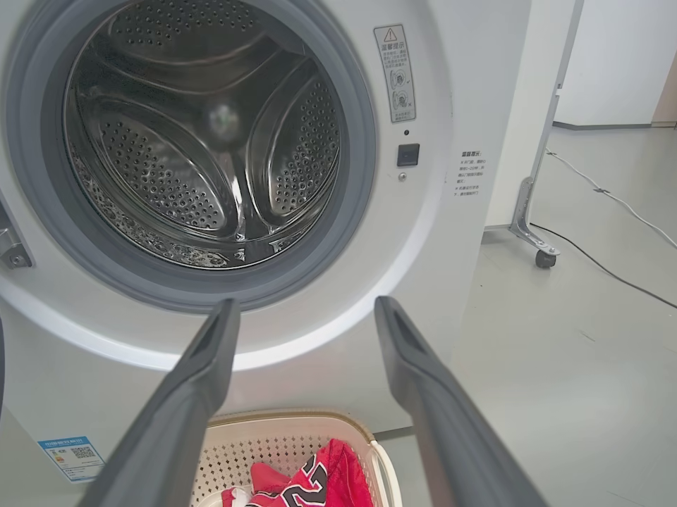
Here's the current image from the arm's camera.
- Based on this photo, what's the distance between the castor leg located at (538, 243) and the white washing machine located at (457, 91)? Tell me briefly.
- Around 91.2 cm, point to point.
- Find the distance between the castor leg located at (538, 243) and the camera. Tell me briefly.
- Somewhere near 106.9 cm.
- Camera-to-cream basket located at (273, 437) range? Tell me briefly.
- 42.9 cm, roughly.
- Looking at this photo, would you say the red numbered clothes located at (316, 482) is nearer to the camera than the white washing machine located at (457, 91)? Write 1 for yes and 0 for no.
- 0
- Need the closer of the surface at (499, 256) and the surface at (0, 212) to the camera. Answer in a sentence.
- The closer one is the surface at (0, 212).
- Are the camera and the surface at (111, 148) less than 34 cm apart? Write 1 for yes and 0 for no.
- 0
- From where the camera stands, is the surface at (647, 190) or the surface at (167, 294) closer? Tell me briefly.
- The surface at (167, 294), by the look of it.
